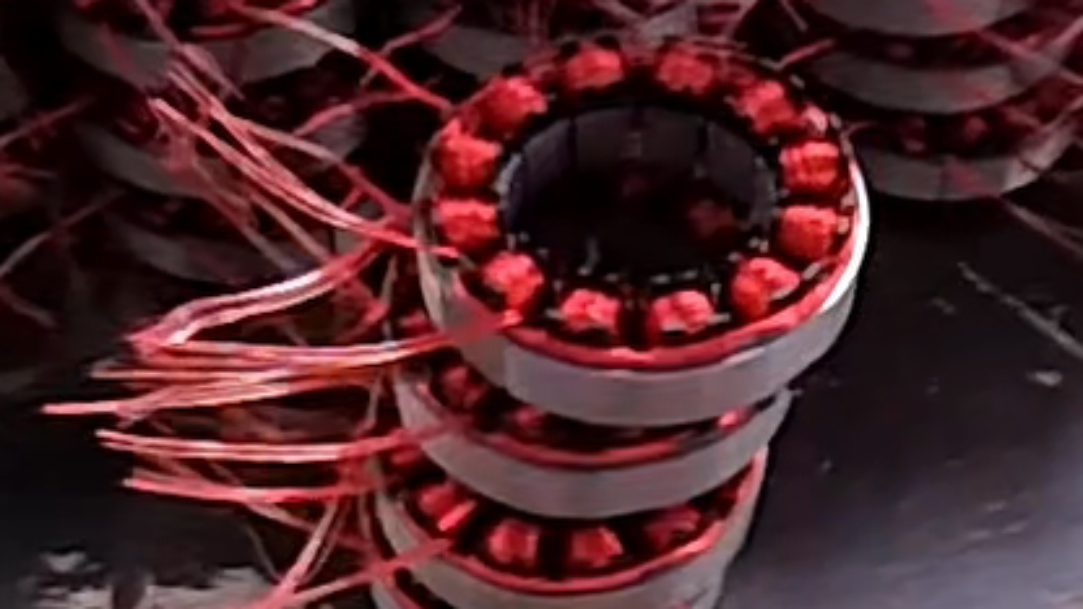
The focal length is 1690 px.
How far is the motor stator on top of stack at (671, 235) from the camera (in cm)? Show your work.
Endpoints: (414, 235), (871, 235)
True span ≈ 9.1 cm
Span in pixels = 871 − 414 = 457 px
Distance from the camera = focal length × true span / span in pixels = 1690 × 9.1 / 457 = 33.7 cm
